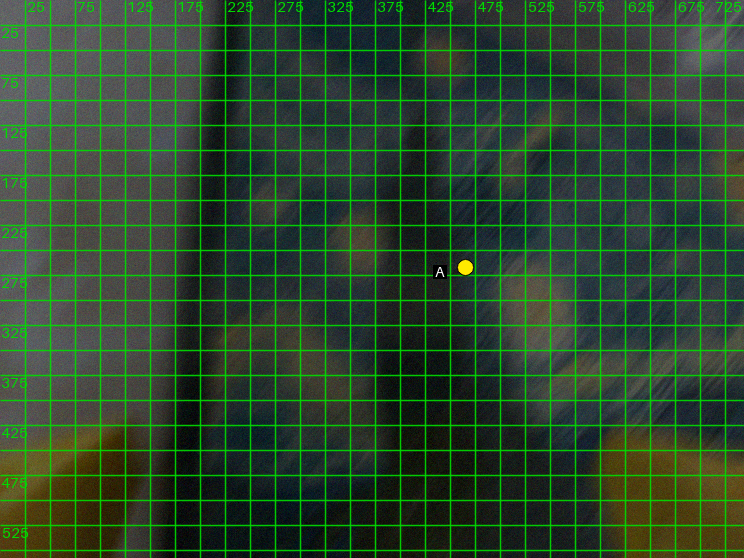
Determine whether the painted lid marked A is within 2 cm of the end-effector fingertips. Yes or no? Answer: No.
